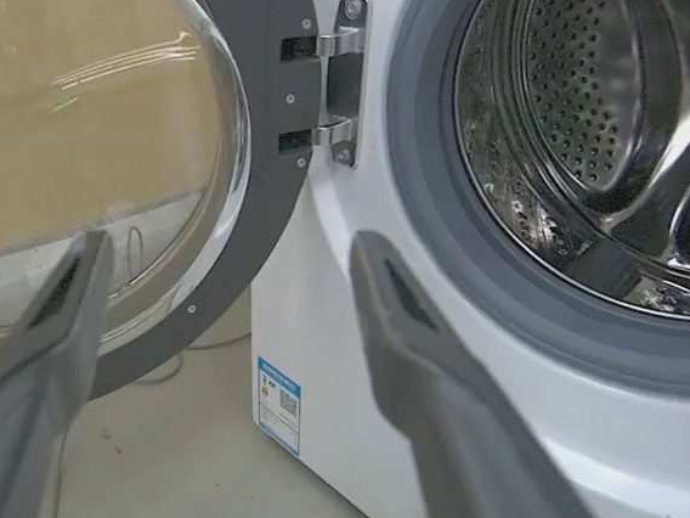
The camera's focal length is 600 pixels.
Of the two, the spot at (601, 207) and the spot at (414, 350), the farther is the spot at (601, 207).
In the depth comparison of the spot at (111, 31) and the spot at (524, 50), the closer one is the spot at (111, 31).
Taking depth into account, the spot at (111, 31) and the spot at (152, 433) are 57 cm apart.
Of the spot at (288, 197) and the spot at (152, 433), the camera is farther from the spot at (152, 433).
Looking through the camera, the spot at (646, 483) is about 45 cm away.
